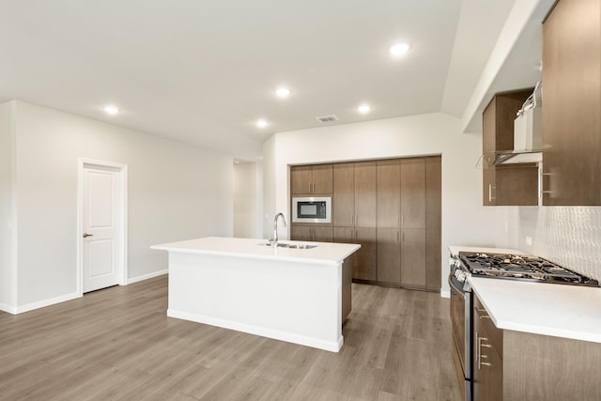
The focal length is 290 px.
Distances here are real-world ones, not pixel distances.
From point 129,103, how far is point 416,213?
14.2 ft

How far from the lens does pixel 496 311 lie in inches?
49.9

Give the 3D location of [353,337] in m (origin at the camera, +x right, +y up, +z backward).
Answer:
(0.55, -1.41, -2.95)

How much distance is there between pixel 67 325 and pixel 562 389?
429cm

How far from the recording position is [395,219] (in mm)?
4594

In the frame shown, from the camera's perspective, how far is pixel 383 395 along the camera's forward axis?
2.05 m

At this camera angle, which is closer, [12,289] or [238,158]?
[12,289]

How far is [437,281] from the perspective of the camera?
436 cm

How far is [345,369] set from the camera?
2.38m

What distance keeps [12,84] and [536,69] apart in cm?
491

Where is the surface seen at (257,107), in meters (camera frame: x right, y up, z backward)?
(-0.58, 1.25, -3.86)

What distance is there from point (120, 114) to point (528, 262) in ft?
16.6

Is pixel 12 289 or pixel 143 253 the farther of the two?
pixel 143 253

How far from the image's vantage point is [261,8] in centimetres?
189

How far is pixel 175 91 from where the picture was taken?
328 centimetres

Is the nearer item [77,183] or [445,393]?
[445,393]

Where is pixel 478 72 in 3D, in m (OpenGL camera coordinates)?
(1.68, 1.20, -2.69)

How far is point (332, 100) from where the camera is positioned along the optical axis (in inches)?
143

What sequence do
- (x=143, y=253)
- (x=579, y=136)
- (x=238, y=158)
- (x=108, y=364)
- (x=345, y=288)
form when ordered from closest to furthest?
(x=579, y=136) → (x=108, y=364) → (x=345, y=288) → (x=143, y=253) → (x=238, y=158)

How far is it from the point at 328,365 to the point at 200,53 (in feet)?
9.43

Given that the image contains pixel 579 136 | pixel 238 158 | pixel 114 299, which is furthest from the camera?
pixel 238 158

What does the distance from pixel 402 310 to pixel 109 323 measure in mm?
3534

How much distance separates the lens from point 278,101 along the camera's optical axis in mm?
3654
